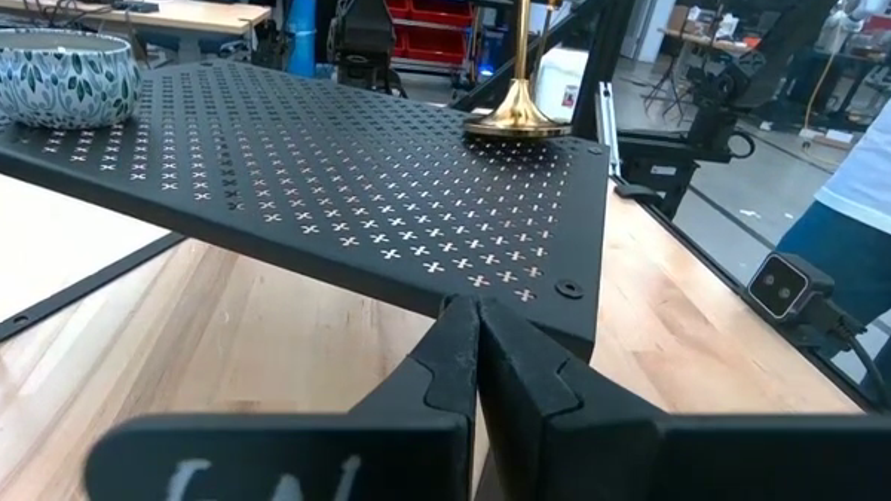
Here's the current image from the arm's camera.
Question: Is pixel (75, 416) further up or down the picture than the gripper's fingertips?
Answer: down

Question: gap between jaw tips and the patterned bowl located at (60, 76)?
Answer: ~8.6 inches

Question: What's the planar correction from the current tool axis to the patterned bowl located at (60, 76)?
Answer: left 6.9 inches, then up 2.0 inches

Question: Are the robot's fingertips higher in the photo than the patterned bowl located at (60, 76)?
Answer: no

